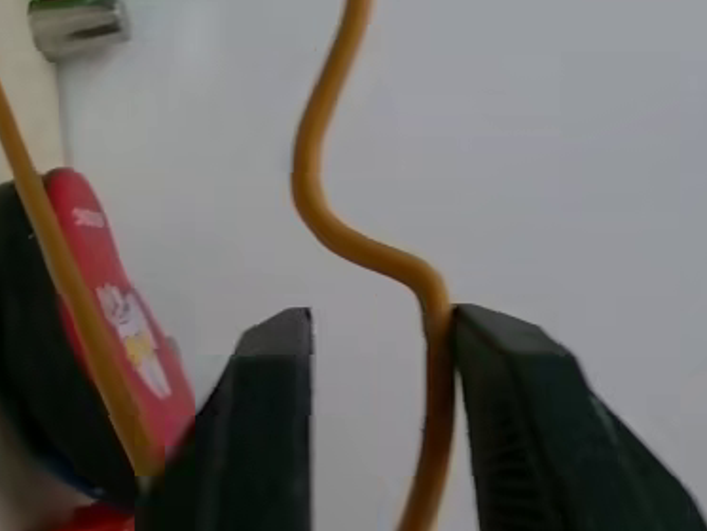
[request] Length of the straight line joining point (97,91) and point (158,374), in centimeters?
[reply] 36.3 cm
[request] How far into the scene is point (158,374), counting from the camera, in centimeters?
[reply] 50.3 cm
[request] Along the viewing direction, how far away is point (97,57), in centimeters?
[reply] 74.0 cm
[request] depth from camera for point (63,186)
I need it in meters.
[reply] 0.488 m
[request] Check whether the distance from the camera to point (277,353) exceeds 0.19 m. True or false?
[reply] False
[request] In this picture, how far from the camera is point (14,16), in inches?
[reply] 26.1 in
